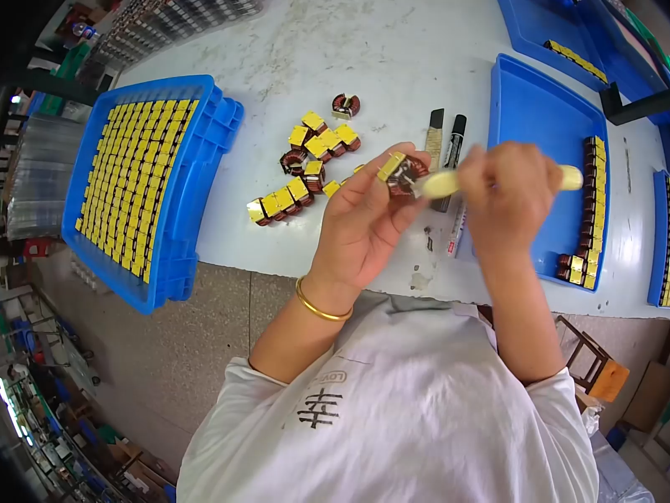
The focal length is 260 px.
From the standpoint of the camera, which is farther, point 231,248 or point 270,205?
point 231,248

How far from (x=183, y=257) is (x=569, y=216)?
572 mm

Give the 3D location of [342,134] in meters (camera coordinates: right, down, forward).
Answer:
(0.007, -0.139, 0.284)

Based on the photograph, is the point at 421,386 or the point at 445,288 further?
the point at 445,288

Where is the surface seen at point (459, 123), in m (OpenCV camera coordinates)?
(0.161, -0.174, 0.282)

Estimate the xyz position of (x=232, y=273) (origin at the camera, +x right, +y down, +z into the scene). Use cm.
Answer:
(-48.7, 9.7, 114.8)

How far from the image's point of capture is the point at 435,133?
0.294 meters

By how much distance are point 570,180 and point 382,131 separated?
23.5 cm

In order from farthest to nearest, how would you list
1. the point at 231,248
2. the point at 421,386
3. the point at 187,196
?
the point at 231,248 → the point at 187,196 → the point at 421,386

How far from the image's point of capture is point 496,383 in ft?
0.578

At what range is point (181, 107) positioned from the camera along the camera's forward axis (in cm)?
30.9

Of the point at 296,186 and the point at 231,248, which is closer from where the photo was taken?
the point at 296,186

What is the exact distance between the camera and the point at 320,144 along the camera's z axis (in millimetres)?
288

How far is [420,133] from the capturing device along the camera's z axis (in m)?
0.300

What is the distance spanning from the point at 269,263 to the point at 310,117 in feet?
0.651

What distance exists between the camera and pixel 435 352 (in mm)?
243

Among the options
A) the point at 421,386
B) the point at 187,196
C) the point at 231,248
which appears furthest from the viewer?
the point at 231,248

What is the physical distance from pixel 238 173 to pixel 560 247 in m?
0.488

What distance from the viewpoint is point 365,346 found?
24.4 cm

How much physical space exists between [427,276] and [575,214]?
0.871ft

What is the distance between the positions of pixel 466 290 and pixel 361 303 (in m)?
0.161

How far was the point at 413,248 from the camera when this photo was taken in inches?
12.27

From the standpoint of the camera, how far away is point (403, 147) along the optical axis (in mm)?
182
